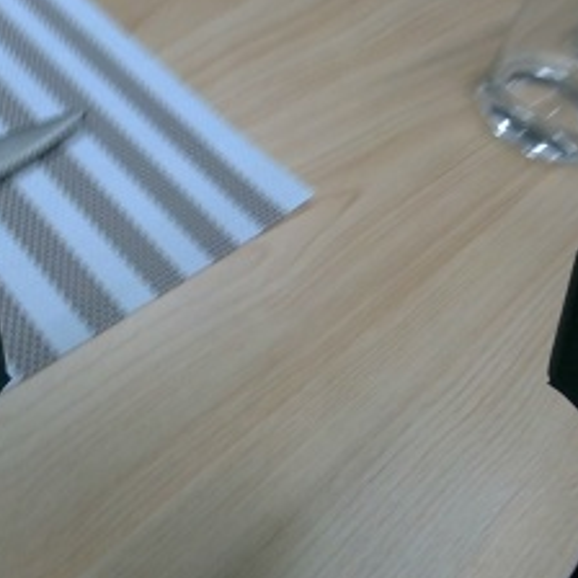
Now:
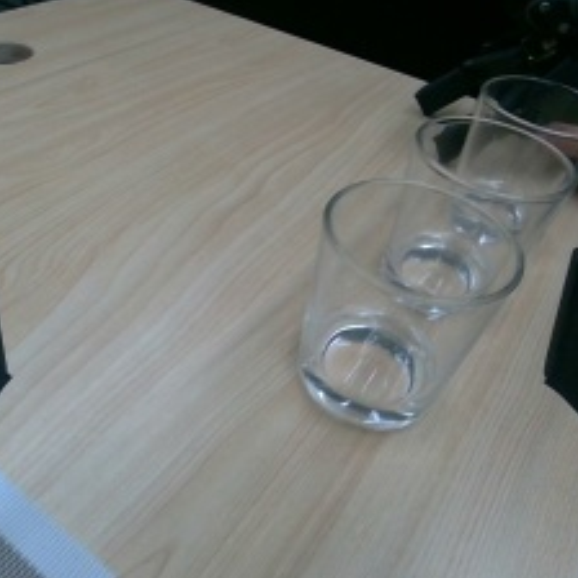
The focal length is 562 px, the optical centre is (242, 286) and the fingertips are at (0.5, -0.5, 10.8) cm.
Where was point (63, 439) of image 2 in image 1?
[259, 96]
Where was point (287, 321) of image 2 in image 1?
[469, 59]
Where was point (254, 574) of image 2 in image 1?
[432, 226]
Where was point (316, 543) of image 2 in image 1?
[488, 221]
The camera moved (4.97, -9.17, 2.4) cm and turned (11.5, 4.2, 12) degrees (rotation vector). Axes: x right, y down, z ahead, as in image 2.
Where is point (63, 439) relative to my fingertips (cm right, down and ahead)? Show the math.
In image 1: (259, 96)
Lens distortion: small
Without the rotation = (259, 96) rotated by (-11.5, -4.2, -12) degrees = (191, 219)
Parallax in y = 219 − 439 = -220 px
Pixels from centre = 219 − 286 = -67 px
Depth = (focal length × move down − pixels from centre × move ahead) ÷ parallax = (562 × (-9.17) − (-67) × 2.4) ÷ (-220) = (-5153.54 − (-160.8)) ÷ (-220) = -4992.74 ÷ (-220) = 22.7 cm
Right of the camera = (x − centre x) × depth ÷ focal length = (63 − 242) × 22.7 ÷ 562 = -7.2 cm
Down from the camera = (y − centre y) × depth ÷ focal length = (439 − 286) × 22.7 ÷ 562 = 6.2 cm
From the fingertips = (right, down, depth) − fingertips = (-7.2, 6.2, 22.7) − (0.5, -0.5, 10.8) = (-7.7, 6.7, 11.9) cm
Between the fingers? no
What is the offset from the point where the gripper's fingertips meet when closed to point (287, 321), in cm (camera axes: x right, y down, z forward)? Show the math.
In image 1: (469, 59)
Lens distortion: small
Without the rotation = (469, 59) rotated by (-11.5, -4.2, -12) degrees = (374, 151)
Parallax in y = 151 − 321 = -170 px
Pixels from centre = 151 − 286 = -135 px
Depth = (focal length × move down − pixels from centre × move ahead) ÷ parallax = (562 × (-9.17) − (-135) × 2.4) ÷ (-170) = (-5153.54 − (-324)) ÷ (-170) = -4829.54 ÷ (-170) = 28.4 cm
Right of the camera = (x − centre x) × depth ÷ focal length = (287 − 242) × 28.4 ÷ 562 = 2.3 cm
Down from the camera = (y − centre y) × depth ÷ focal length = (321 − 286) × 28.4 ÷ 562 = 1.8 cm
From the fingertips = (right, down, depth) − fingertips = (2.3, 1.8, 28.4) − (0.5, -0.5, 10.8) = (1.8, 2.3, 17.6) cm
Between the fingers? no
